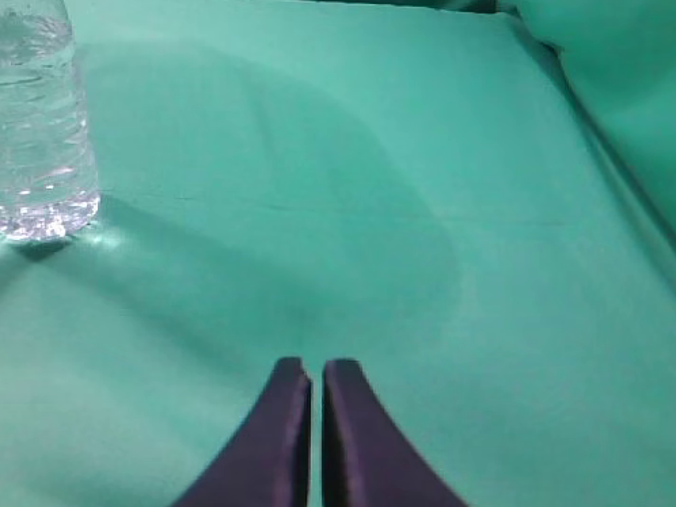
### Is pixel 558,407 out past 20 in from the camera?
No

### Please compute the straight-line distance between pixel 251,53 and pixel 555,267. Reply in plain English.
The distance of pixel 251,53 from pixel 555,267 is about 12.4 in.

### depth check: pixel 489,191 vs pixel 314,30, which is farther
Reply in plain English.
Between pixel 489,191 and pixel 314,30, the more distant from the lens is pixel 314,30.

### Pixel 251,53 — depth? Reply in plain English.
In camera coordinates, pixel 251,53 has a depth of 21.4 in.

